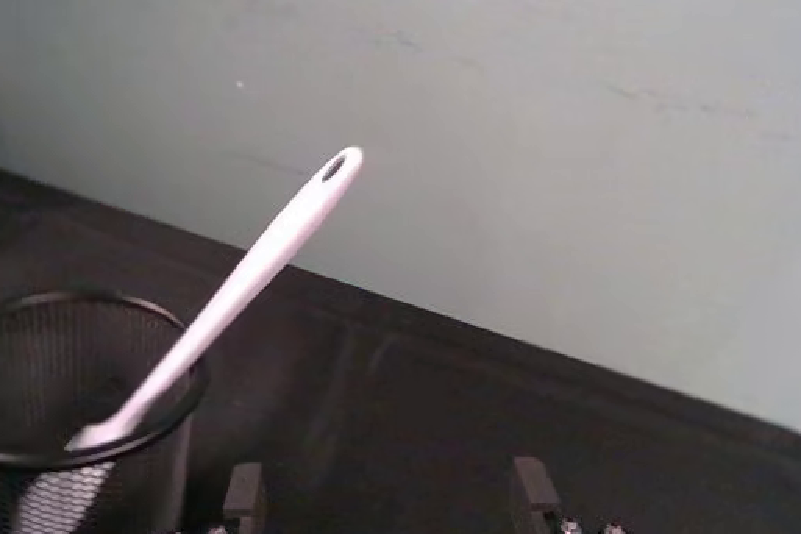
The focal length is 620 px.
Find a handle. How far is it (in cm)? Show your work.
Position in the image: (320, 194)
Opposite edges: (116, 433), (359, 148)
Apparent span = sqrt((359 - 116)^2 + (433 - 148)^2) = 375 px
Physical span: about 13.3 cm
Depth = focal length * physical span / apparent span = 620 * 13.3 / 375 = 22.0 cm
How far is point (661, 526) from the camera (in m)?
0.327
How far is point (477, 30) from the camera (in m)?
0.645
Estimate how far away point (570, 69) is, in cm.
63.4
